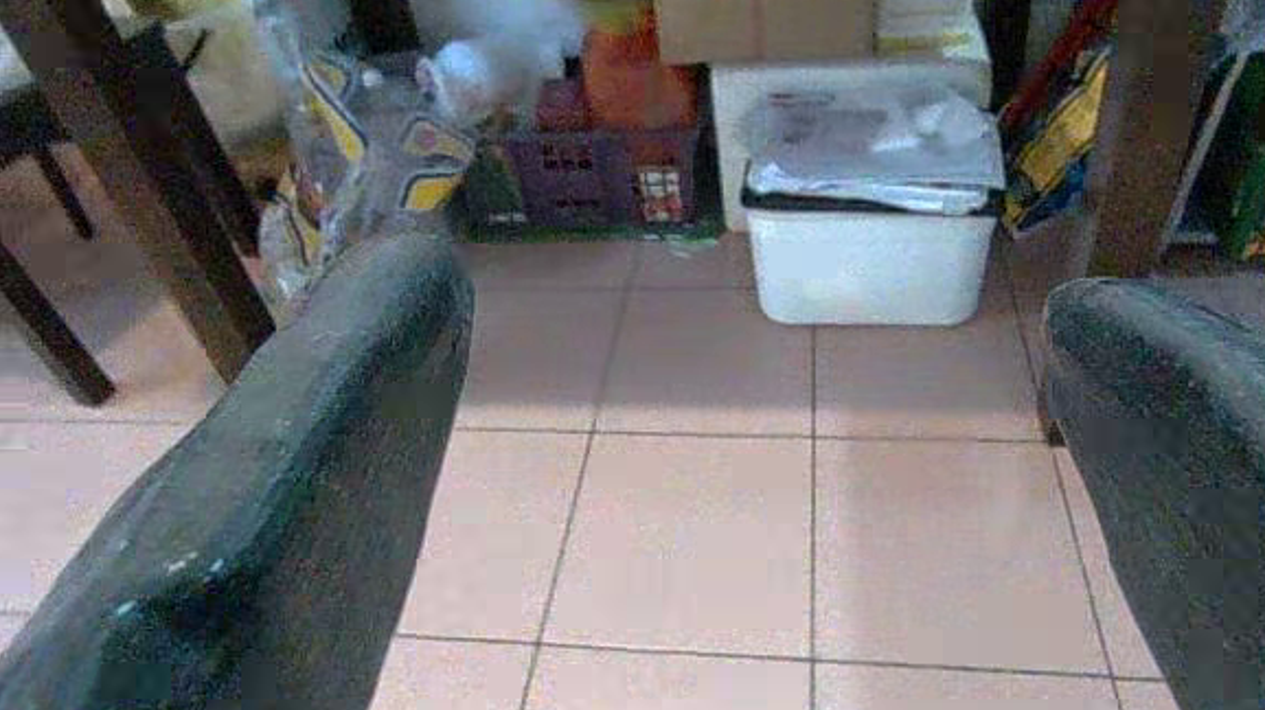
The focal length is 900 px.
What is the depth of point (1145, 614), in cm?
8.5
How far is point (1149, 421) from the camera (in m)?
0.083
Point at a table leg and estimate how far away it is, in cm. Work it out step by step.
Position in the image: (55, 23)
Edge pixels: (91, 164), (160, 123)
Span in pixels = sqrt((160 - 91)**2 + (164 - 123)**2) = 80 px
Physical span ~ 7.8 cm
Depth = focal length * physical span / span in pixels = 900 * 7.8 / 80 = 87.8 cm
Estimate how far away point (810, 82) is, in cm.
119.1
